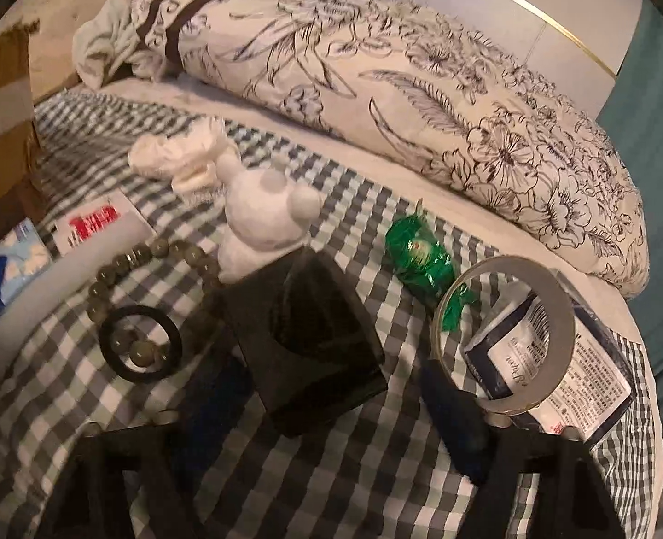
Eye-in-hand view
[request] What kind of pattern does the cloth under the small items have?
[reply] Black-and-white checks
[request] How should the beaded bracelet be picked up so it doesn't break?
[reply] Gently, without stretching it
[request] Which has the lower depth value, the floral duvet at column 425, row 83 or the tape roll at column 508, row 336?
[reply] The nearer one is the tape roll.
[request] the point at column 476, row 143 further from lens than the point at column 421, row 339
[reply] Yep.
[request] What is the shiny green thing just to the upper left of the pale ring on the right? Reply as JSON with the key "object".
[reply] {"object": "wrapped candy"}
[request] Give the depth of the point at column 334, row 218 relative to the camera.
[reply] About 8.1 inches.
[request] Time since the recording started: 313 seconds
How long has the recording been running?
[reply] 313 seconds
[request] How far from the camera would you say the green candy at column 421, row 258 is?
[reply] Somewhere near 6.2 inches.
